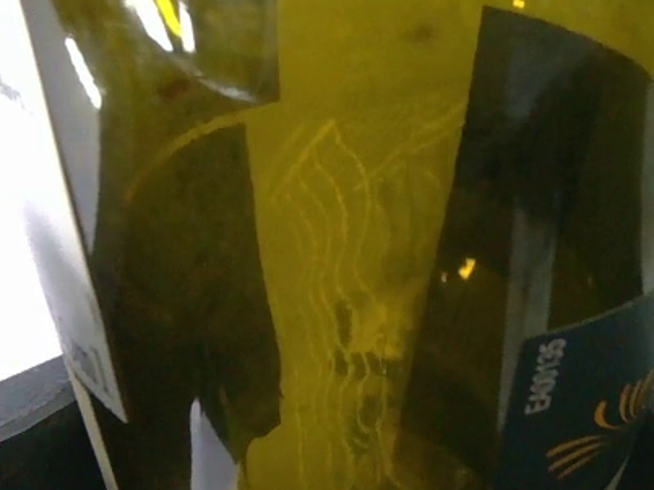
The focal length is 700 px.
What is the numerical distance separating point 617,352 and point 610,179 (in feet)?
0.06

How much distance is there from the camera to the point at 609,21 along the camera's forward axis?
4.8 cm

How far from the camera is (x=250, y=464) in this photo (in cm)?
6.5

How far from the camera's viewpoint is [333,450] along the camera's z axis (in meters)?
0.06

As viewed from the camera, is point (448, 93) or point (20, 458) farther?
point (20, 458)

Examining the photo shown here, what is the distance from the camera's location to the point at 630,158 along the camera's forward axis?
0.176 ft

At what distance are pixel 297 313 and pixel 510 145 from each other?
0.070ft

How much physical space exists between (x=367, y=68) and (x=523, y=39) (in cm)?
1.1

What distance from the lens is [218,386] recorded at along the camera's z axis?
0.200 feet

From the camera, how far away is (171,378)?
0.204 ft

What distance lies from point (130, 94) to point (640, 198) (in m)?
0.04

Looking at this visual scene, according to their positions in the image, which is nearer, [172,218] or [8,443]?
[172,218]

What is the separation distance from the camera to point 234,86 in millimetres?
50

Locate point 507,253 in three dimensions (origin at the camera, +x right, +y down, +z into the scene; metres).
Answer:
(0.015, 0.001, 0.055)

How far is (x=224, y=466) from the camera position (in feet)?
0.21

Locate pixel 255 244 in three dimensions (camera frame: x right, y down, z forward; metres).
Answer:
(-0.005, 0.000, 0.054)

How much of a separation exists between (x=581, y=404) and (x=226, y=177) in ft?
0.13

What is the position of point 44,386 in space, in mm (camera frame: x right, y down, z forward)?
(-38, 19, 99)

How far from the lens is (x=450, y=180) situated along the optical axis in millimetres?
52

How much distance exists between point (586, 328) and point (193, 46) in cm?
4.0

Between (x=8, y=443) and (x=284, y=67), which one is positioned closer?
(x=284, y=67)
